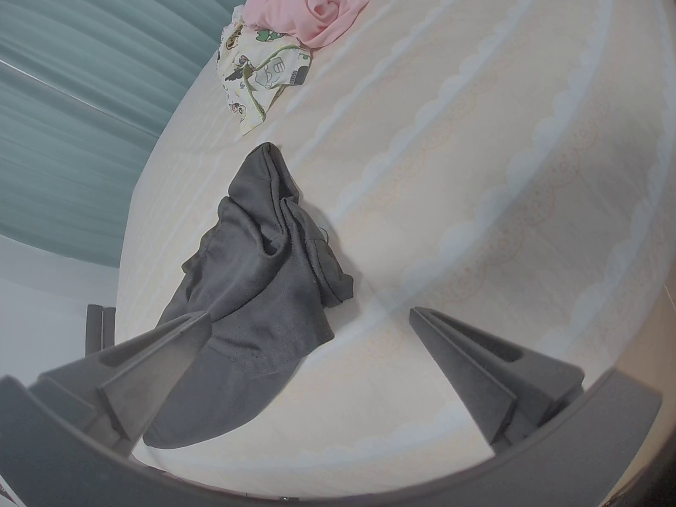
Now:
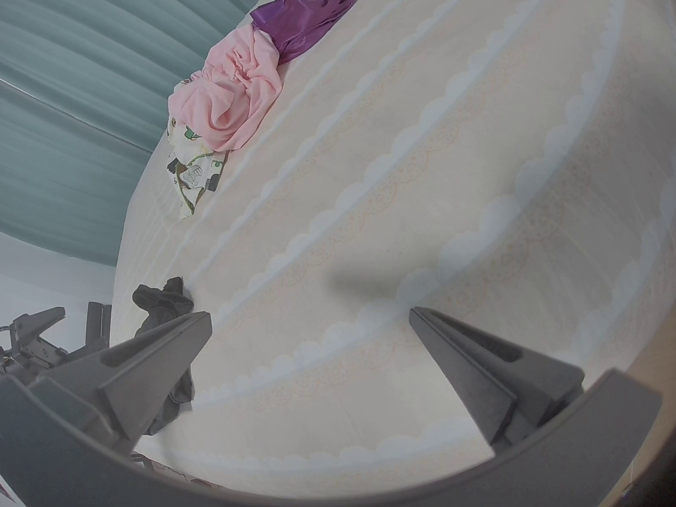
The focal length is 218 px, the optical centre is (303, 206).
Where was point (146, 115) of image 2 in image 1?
[152, 97]
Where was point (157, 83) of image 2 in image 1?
[164, 64]
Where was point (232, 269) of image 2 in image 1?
[377, 119]
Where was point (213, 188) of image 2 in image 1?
[300, 81]
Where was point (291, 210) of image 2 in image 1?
[447, 46]
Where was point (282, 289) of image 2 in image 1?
[476, 97]
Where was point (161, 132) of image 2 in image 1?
[167, 117]
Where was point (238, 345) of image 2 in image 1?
[427, 189]
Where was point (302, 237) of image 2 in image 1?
[474, 57]
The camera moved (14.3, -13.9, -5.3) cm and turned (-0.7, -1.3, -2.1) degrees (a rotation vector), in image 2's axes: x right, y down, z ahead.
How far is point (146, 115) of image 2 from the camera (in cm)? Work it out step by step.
In image 1: (152, 97)
Lens distortion: too large to triangulate
Depth by eye ≈ 127.4 cm
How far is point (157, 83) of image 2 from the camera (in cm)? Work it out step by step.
In image 1: (164, 64)
Lens distortion: too large to triangulate
Depth by eye ≈ 116.8 cm
